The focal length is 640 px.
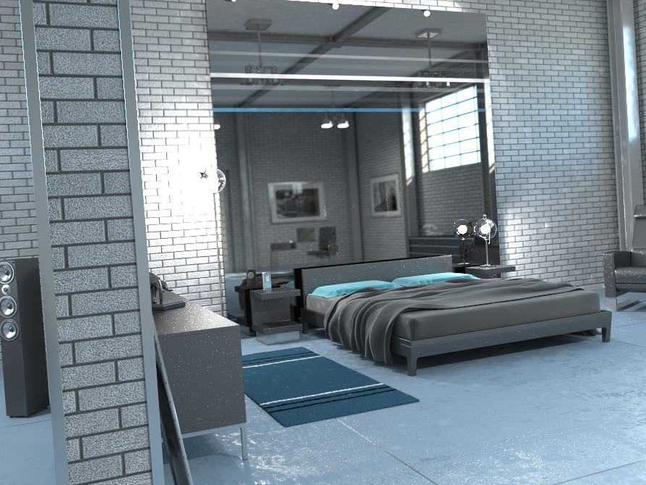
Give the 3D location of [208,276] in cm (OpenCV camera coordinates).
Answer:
(-118, 35, 661)

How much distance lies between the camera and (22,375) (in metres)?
4.20

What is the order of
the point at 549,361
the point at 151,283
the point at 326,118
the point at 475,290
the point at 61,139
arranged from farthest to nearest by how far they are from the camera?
1. the point at 326,118
2. the point at 475,290
3. the point at 549,361
4. the point at 151,283
5. the point at 61,139

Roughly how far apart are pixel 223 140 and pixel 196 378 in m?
3.79

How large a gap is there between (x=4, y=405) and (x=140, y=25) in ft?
12.4

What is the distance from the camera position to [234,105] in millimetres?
6537

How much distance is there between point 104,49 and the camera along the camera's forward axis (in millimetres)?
1937

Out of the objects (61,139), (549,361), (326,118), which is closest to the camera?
(61,139)

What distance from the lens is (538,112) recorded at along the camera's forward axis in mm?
8213

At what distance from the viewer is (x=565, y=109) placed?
27.5 feet

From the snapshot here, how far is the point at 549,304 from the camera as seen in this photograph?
519 centimetres

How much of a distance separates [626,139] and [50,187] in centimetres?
827

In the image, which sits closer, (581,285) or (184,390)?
(184,390)

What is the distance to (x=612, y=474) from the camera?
9.23 ft

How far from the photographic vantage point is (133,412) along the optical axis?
6.51 ft

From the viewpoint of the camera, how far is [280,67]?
22.1 feet

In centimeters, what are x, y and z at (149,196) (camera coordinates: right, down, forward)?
(-173, -46, 637)

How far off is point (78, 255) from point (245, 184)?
472cm

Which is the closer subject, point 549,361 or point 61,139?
point 61,139

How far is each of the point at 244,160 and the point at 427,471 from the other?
4.29 metres

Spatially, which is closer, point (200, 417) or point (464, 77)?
point (200, 417)

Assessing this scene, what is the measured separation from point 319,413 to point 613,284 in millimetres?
4273

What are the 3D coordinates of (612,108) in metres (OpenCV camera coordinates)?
(3.84, -1.78, 8.58)
